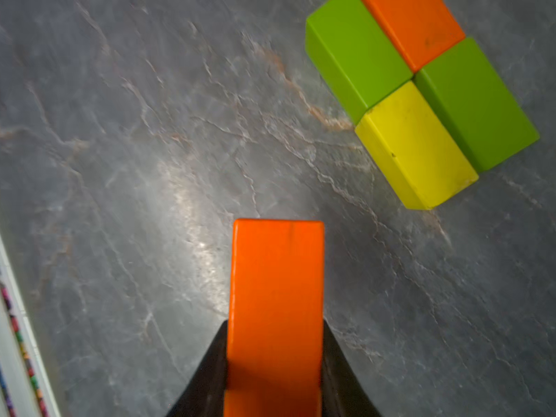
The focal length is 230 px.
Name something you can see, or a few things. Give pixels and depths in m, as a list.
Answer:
- orange brick [415,33]: 0.127 m
- yellow brick [415,144]: 0.126 m

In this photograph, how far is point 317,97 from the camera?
16.1cm

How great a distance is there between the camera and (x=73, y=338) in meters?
0.178

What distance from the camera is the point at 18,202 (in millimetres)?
183

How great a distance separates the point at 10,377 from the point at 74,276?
3.94 inches

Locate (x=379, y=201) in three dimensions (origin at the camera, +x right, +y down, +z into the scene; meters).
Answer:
(0.067, -0.005, 0.157)

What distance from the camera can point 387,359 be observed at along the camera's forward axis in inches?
6.21

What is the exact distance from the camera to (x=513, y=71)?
151mm

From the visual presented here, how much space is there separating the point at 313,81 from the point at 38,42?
0.227m

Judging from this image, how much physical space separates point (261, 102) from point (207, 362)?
149mm

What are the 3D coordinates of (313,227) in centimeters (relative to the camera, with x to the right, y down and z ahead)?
(1.0, 0.5, 7.1)

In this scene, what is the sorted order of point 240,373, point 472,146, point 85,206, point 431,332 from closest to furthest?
point 240,373
point 472,146
point 431,332
point 85,206

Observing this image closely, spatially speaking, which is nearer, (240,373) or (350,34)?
(240,373)

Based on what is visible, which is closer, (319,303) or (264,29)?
(319,303)

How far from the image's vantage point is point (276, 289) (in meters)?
0.068

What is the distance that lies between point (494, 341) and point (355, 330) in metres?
0.083

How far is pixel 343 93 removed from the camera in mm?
144

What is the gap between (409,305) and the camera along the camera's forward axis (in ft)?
0.512
